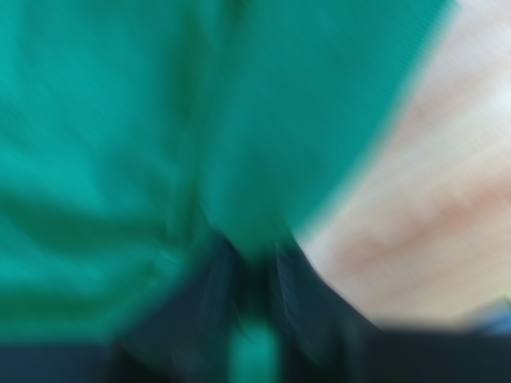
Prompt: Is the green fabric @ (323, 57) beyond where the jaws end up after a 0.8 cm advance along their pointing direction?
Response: Yes

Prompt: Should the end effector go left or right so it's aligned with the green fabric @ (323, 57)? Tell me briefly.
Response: With respect to the fingers, the green fabric @ (323, 57) is located on the right.

